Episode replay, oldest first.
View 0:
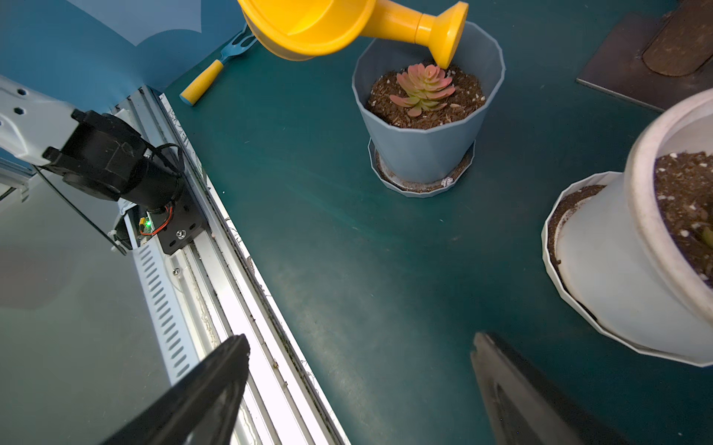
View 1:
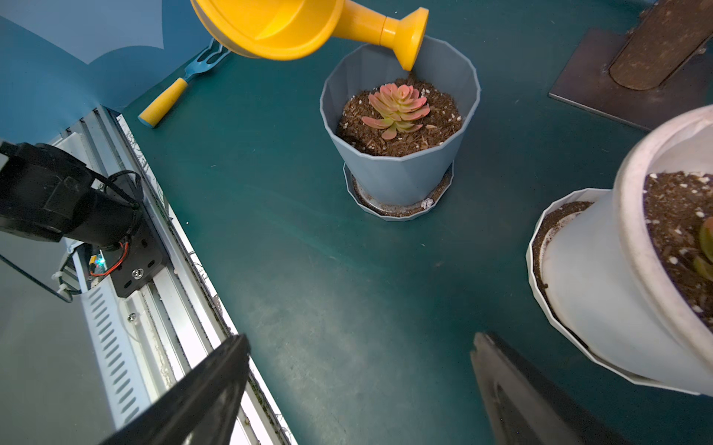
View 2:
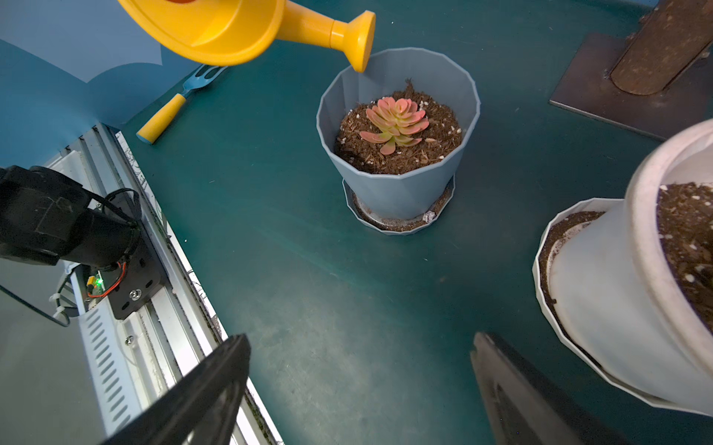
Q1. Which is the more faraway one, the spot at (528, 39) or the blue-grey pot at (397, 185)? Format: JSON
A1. {"value": "spot at (528, 39)"}

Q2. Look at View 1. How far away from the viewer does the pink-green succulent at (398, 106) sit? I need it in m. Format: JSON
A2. {"value_m": 0.25}

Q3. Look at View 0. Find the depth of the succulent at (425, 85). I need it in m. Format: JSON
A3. {"value_m": 0.26}

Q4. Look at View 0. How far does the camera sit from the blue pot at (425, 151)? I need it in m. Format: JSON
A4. {"value_m": 0.24}

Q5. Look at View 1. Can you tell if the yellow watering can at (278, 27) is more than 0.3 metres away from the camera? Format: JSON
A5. {"value": false}

